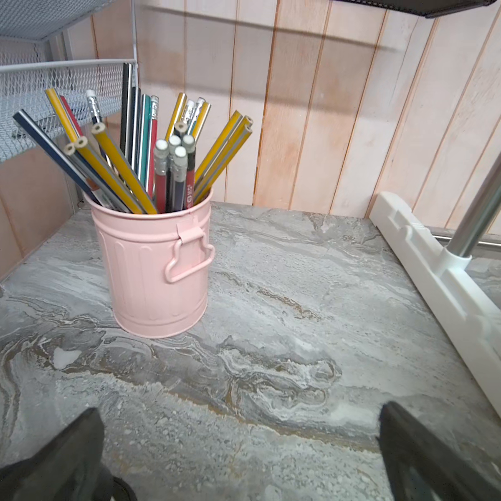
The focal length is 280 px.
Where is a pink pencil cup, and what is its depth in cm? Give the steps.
Location: (158, 253)
Endpoints: (105, 267), (209, 265)
Size in pixels = √((209 − 105)² + (267 − 265)²) = 104 px
True size ≈ 7.9 cm
Depth = focal length × true size ÷ size in pixels = 280 × 7.9 ÷ 104 = 21.3 cm
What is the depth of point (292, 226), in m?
0.43
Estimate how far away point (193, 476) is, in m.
0.17
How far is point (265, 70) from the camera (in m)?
0.39
